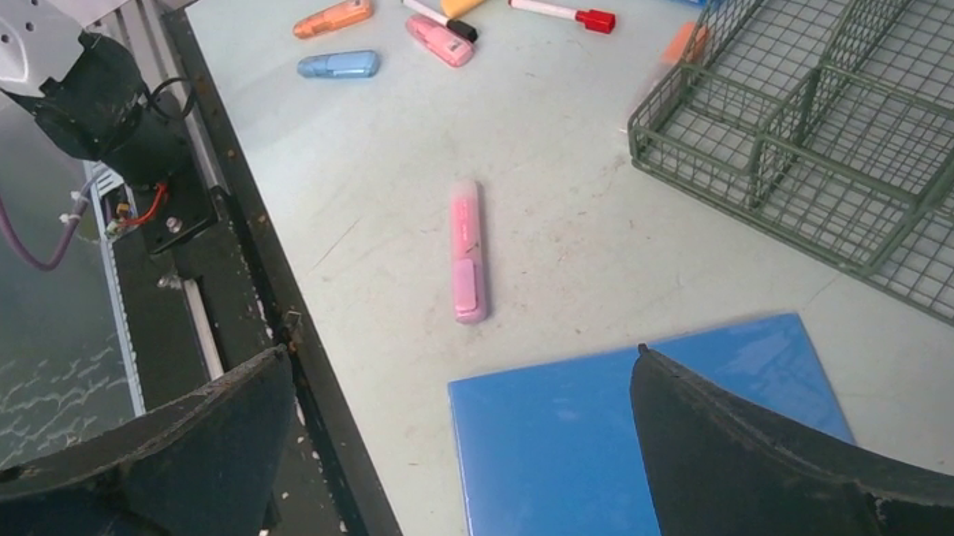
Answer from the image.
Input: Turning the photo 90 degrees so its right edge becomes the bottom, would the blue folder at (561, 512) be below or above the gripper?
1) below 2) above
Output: 1
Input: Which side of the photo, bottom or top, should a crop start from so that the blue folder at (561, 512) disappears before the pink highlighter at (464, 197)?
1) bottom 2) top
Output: 1
